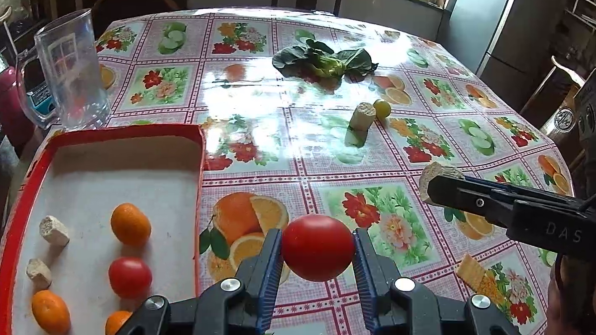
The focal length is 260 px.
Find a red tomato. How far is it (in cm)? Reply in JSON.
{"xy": [316, 244], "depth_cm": 10.3}
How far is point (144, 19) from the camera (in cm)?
35.8
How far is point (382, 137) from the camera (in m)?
0.328
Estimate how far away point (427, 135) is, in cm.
35.8
